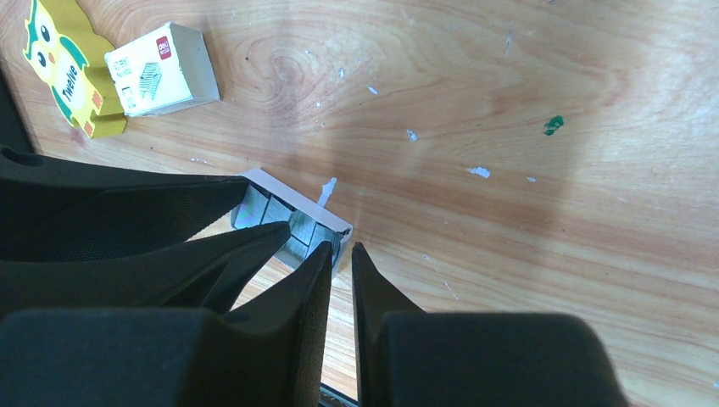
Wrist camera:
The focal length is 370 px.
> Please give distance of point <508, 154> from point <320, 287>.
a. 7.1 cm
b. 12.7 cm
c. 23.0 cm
a.
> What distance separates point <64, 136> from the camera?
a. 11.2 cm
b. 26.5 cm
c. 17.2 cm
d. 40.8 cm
b.
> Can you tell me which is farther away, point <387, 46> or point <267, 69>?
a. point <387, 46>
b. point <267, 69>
b.
